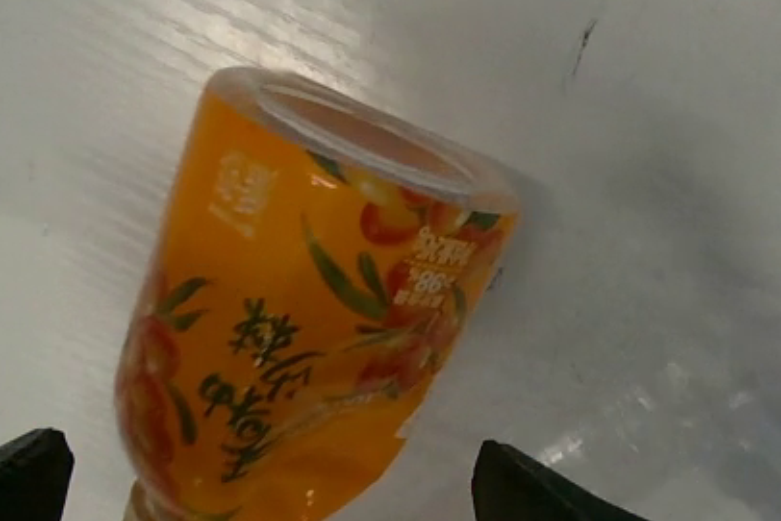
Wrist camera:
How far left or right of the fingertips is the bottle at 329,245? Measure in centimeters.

Right by 1.1 centimetres

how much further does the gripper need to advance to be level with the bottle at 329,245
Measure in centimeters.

0.9 centimetres

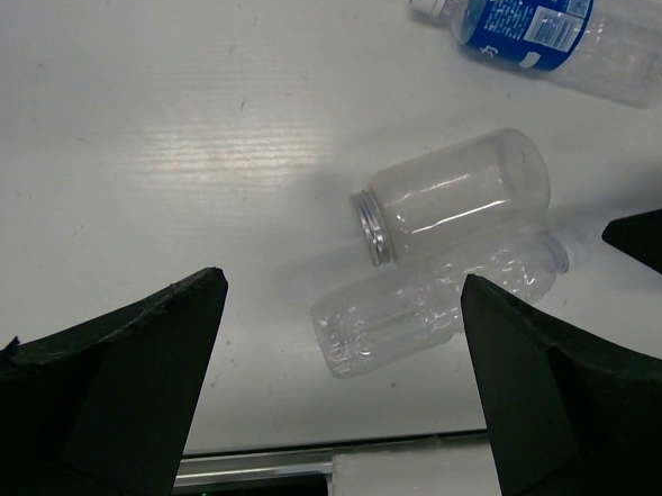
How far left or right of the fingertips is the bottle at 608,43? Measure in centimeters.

Right by 17.4 centimetres

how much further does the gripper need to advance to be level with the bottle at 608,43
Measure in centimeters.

20.7 centimetres

